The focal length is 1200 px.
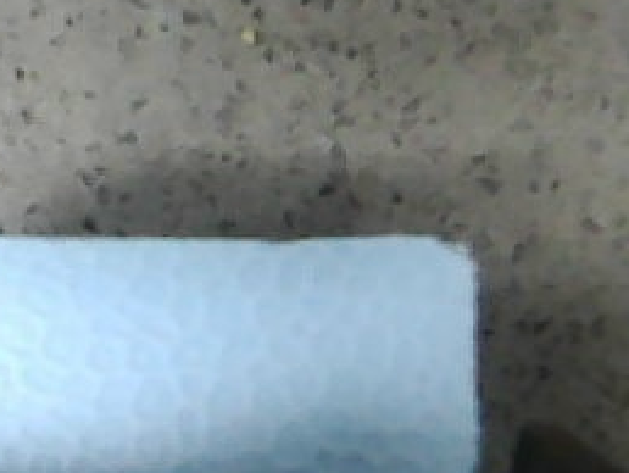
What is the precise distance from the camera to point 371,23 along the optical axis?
189 millimetres

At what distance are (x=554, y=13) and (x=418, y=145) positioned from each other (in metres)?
0.031

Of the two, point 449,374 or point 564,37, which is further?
point 564,37

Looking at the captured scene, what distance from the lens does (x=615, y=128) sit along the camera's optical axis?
192 millimetres

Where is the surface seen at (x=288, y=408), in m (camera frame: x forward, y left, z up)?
(0.116, 0.003, -0.016)

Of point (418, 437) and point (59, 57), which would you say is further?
point (59, 57)

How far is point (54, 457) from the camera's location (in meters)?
0.111

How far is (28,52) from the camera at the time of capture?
179 mm

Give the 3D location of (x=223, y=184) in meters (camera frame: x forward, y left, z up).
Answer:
(0.181, 0.014, 0.008)

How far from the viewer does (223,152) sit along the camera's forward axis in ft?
0.596

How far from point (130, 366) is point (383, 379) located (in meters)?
0.024

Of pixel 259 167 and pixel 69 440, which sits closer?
pixel 69 440

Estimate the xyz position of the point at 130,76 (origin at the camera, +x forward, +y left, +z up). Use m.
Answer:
(0.181, 0.028, 0.024)

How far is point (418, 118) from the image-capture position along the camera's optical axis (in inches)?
7.38

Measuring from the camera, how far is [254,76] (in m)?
0.184

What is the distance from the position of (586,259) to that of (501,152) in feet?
0.066

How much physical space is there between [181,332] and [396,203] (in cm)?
7.5

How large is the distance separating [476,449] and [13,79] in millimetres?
96

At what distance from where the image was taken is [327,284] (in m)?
0.119

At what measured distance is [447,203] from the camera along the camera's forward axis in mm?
186
